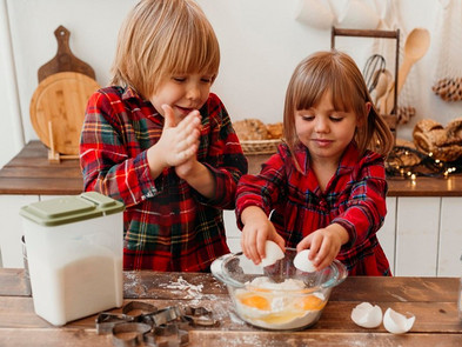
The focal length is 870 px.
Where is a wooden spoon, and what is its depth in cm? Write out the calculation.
Location: (409, 59)
Opposite edges: (385, 113), (424, 28)
Span in the image = sqrt((424 - 385)^2 + (113 - 28)^2) = 94 px
Physical span: about 29.1 cm
Depth = focal length * physical span / span in the image = 870 * 29.1 / 94 = 269.3 cm
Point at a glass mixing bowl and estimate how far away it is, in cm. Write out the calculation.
Location: (278, 289)
Opposite edges: (213, 274), (329, 295)
Span in the image = sqrt((329 - 213)^2 + (295 - 274)^2) = 118 px
Physical span: about 18.3 cm
Depth = focal length * physical span / span in the image = 870 * 18.3 / 118 = 134.9 cm
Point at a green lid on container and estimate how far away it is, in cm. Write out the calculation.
Location: (71, 209)
Opposite edges: (20, 214), (122, 204)
Span in the image = sqrt((122 - 20)^2 + (214 - 204)^2) = 102 px
Physical span: about 15.7 cm
Depth = focal length * physical span / span in the image = 870 * 15.7 / 102 = 133.9 cm
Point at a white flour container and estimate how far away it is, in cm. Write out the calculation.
Location: (74, 255)
Opposite edges: (71, 320), (75, 197)
Span in the image = sqrt((75 - 71)^2 + (320 - 197)^2) = 123 px
Physical span: about 19.2 cm
Depth = focal length * physical span / span in the image = 870 * 19.2 / 123 = 135.8 cm
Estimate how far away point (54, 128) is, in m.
2.66
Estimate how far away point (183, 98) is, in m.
1.55
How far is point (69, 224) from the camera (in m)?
1.32
